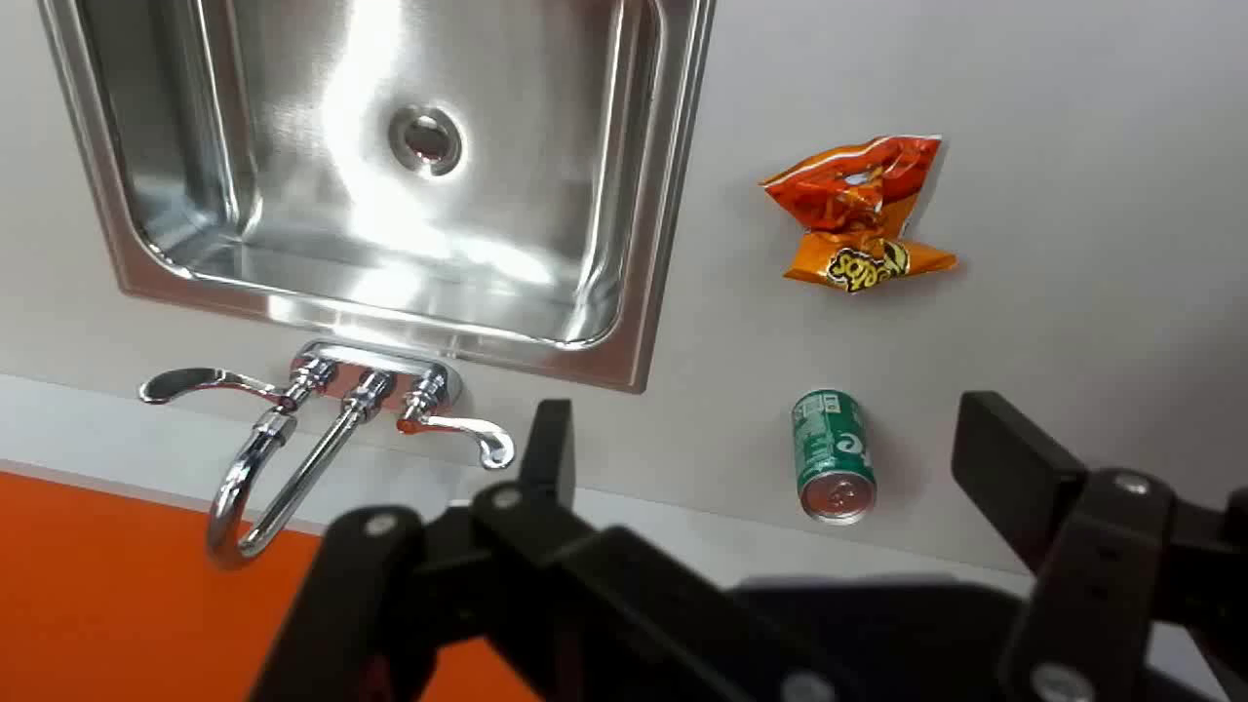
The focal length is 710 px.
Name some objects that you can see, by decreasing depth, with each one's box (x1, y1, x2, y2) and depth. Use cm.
1. stainless steel sink: [44, 0, 714, 392], 64.7 cm
2. silver faucet: [138, 341, 516, 568], 63.4 cm
3. green soda can: [793, 389, 877, 525], 53.1 cm
4. orange chip bag: [761, 136, 956, 292], 45.5 cm

